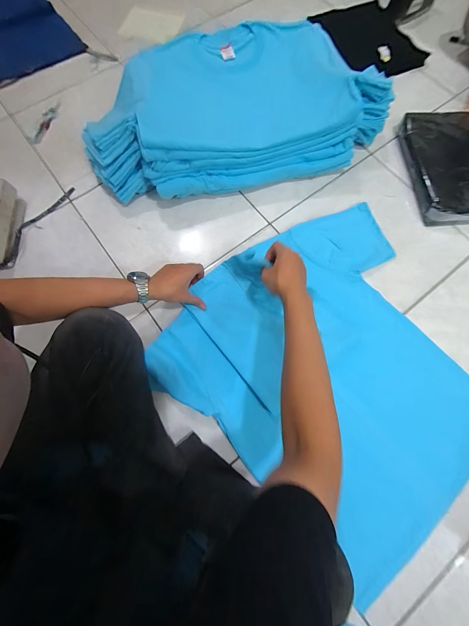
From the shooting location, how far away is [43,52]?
799mm

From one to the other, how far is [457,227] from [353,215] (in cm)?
29.1

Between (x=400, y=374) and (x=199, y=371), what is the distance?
17.26 inches

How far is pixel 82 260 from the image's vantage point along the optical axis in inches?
24.80

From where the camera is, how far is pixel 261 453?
499 millimetres

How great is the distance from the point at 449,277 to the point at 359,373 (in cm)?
35.7

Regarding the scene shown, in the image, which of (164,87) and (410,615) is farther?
(164,87)

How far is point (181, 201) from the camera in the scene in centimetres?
67.7

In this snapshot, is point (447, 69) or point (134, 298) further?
point (447, 69)

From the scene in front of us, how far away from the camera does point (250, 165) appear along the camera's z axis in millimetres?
622

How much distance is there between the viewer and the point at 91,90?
76.7cm

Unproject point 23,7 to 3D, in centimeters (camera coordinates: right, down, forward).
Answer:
(-75.7, -109.8, 87.6)

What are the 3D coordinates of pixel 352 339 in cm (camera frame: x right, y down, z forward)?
(27.2, 6.2, 56.1)

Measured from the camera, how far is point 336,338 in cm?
56.2

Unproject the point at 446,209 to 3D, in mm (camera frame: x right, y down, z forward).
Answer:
(543, -266, 625)

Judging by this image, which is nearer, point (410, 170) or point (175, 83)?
point (175, 83)

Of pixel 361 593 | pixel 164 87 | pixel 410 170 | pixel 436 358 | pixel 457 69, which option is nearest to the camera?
pixel 361 593

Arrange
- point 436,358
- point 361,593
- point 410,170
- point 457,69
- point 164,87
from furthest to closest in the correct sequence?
point 457,69 → point 410,170 → point 164,87 → point 436,358 → point 361,593

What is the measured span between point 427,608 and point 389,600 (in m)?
0.07

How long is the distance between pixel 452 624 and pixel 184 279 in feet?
2.66

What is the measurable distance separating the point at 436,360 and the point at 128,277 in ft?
2.22

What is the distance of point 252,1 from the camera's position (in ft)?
2.97

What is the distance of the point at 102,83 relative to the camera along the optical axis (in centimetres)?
76.9
